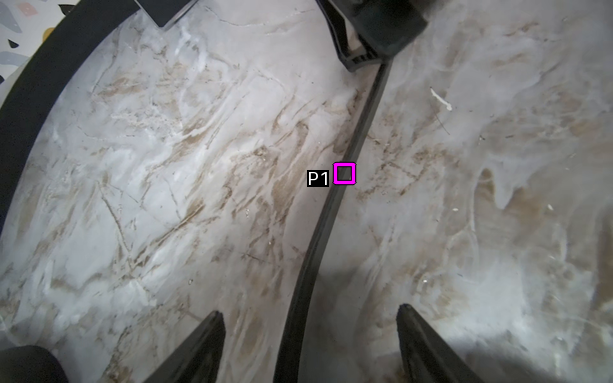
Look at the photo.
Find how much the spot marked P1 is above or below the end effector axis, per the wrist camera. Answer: up by 4.0 cm
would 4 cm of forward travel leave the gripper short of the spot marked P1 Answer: yes
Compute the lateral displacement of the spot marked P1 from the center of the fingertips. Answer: right by 2.7 cm
